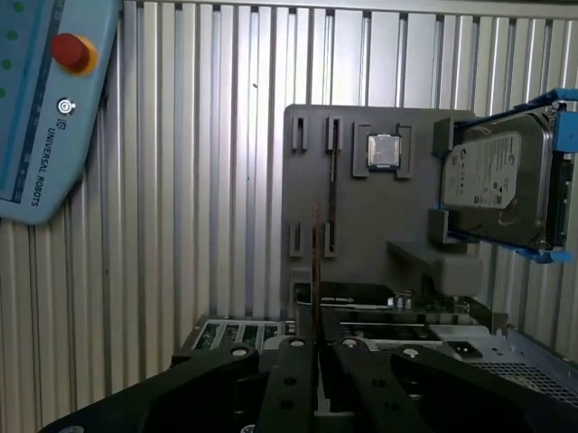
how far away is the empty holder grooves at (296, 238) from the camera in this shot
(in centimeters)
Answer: 38.0 cm.
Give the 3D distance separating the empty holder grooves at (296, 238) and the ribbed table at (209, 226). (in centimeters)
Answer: 9.7 cm.
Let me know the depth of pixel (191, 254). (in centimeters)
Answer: 39.3 cm.
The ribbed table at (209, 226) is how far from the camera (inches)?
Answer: 15.4 in.
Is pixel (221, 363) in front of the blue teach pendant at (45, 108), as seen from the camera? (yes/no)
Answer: Yes.
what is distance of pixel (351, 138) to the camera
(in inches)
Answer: 14.7 in.
